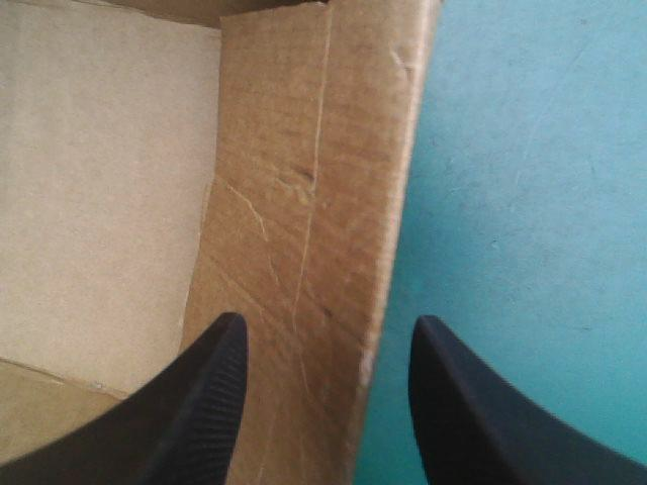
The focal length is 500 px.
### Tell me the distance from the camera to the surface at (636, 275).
19.6 centimetres

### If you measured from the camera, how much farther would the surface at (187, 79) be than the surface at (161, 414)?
12.5 centimetres

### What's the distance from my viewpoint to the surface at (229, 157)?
18.2 centimetres

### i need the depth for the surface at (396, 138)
9.6 centimetres

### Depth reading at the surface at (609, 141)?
19.2 centimetres

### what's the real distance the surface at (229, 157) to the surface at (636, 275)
16.2 centimetres

